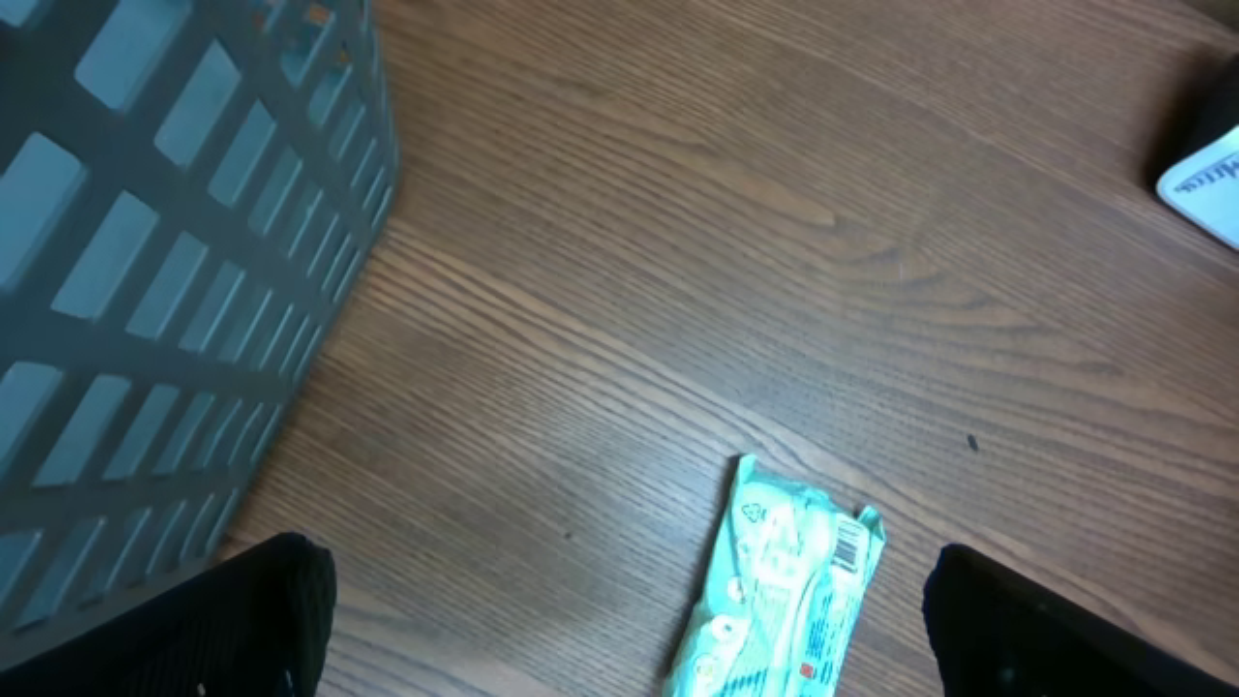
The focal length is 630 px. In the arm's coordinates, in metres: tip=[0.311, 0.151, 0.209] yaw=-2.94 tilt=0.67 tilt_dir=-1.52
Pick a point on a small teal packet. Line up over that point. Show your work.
Small teal packet: pixel (794, 562)
Going straight down, the gripper lands at: (565, 508)
Gap right in the image ~ 0.106 m
Gap up in the image ~ -0.024 m
Image right, in the arm's axes = (cos(yaw), sin(yaw)) = (cos(-2.94), sin(-2.94)) = (-0.980, -0.200)
Image up, in the arm's axes = (-sin(yaw), cos(yaw)) = (0.200, -0.980)
Move = gap right * image right + gap up * image up = 0.106 * (-0.980, -0.200) + (-0.024) * (0.200, -0.980) = (-0.109, 0.002) m
New position = tip + move = (0.311, 0.151) + (-0.109, 0.002) = (0.202, 0.153) m
Distance to move = sqrt((-0.109)**2 + 0.002**2) = 0.109 m
Already lined up (within 0.02 m)? 0.109 >= 0.02, so no
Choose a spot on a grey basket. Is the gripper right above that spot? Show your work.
Grey basket: pixel (200, 157)
Going straight down, the gripper lands at: (565, 508)
Gap right in the image ~ -0.091 m
Gap up in the image ~ 0.084 m
Image right, in the arm's axes = (cos(yaw), sin(yaw)) = (cos(-2.94), sin(-2.94)) = (-0.980, -0.200)
Image up, in the arm's axes = (-sin(yaw), cos(yaw)) = (0.200, -0.980)
Move = gap right * image right + gap up * image up = -0.091 * (-0.980, -0.200) + 0.084 * (0.200, -0.980) = (0.106, -0.064) m
New position = tip + move = (0.311, 0.151) + (0.106, -0.064) = (0.417, 0.087) m
Distance to move = sqrt(0.106**2 + (-0.064)**2) = 0.124 m
Lined up (within 0.02 m)? 0.124 >= 0.02, so no
